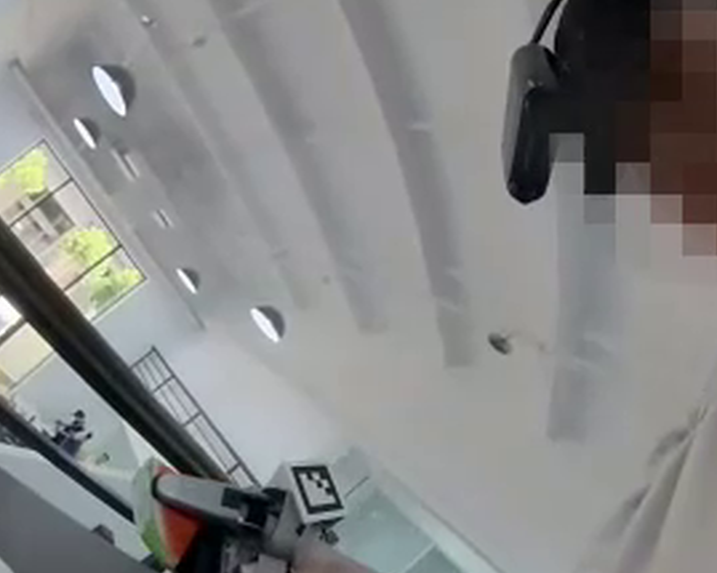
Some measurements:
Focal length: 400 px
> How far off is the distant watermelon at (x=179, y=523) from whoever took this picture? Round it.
Roughly 27 cm
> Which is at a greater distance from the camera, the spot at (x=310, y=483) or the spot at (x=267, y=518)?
The spot at (x=310, y=483)
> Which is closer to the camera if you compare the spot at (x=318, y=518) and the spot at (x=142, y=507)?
The spot at (x=142, y=507)
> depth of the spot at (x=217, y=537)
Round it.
Roughly 29 cm
